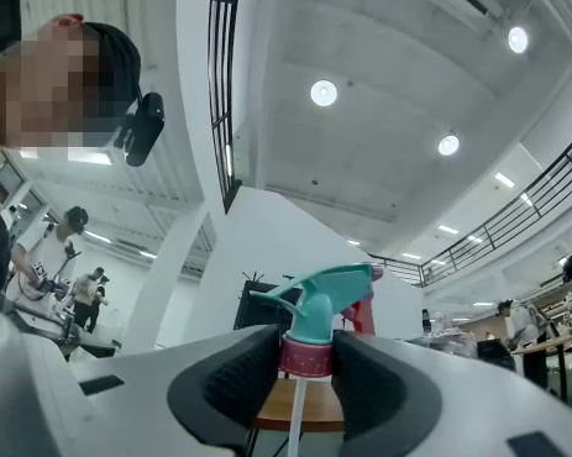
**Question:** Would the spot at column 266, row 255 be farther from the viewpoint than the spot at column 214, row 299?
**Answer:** yep

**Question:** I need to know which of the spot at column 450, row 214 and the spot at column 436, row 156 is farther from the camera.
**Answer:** spot at column 450, row 214

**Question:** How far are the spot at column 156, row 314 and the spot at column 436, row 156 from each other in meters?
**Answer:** 5.69

